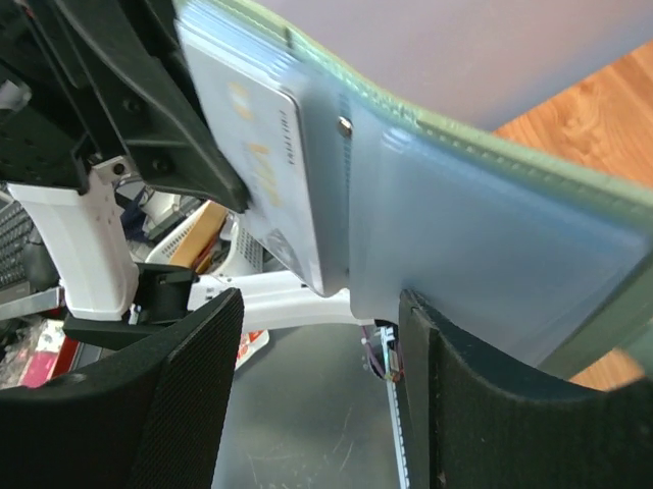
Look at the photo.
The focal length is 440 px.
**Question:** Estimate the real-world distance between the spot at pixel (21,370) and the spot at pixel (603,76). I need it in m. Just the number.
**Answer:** 3.636

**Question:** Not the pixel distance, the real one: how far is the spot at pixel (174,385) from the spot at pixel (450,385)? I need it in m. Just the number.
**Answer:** 0.053

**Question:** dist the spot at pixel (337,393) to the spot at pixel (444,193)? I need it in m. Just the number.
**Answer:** 0.537

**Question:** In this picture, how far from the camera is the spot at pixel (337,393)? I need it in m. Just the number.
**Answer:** 0.595

